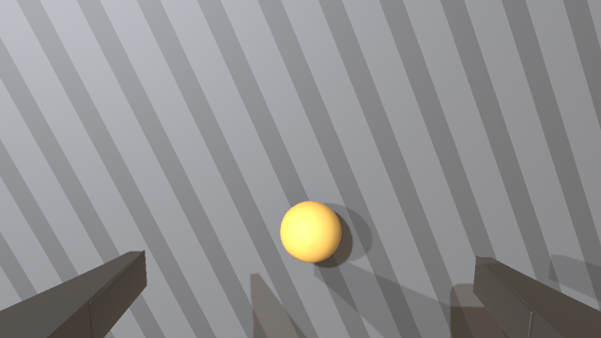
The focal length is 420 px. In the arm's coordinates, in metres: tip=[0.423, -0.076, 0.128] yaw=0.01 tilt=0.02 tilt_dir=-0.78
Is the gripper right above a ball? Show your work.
Ball: at (311, 231)
Where the gripper would land: (308, 224)
Offset right in the picture: about 0.002 m
Offset up in the picture: about -0.003 m
Picture right, in the arm's axes = (cos(yaw), sin(yaw)) = (cos(0.01), sin(0.01)) = (1.000, 0.010)
Picture up, in the arm's axes = (-sin(yaw), cos(yaw)) = (-0.010, 1.000)
Move = offset right * picture right + offset up * picture up = 0.002 * (1.000, 0.010) + (-0.003) * (-0.010, 1.000) = (0.002, -0.003) m
New position = tip + move = (0.423, -0.076) + (0.002, -0.003) = (0.425, -0.079) m
Length of the move = sqrt(0.002^2 + (-0.003)^2) = 0.004 m
Lined up (within 0.02 m)? 0.004 < 0.02, so yes
